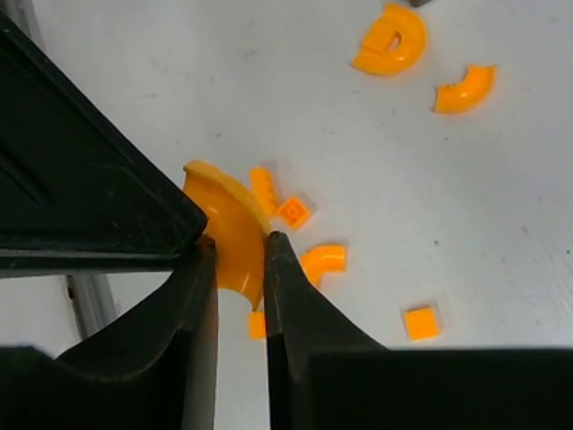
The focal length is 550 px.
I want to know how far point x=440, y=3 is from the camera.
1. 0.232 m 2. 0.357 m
2. 0.357 m
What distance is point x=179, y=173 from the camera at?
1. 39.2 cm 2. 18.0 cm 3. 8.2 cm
1. 39.2 cm
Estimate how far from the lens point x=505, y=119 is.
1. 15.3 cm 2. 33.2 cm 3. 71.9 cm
2. 33.2 cm
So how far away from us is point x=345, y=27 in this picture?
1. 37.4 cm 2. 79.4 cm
1. 37.4 cm
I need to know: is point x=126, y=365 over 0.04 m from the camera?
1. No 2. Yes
2. Yes
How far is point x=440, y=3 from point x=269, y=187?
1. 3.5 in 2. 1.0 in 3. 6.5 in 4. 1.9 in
3. 6.5 in
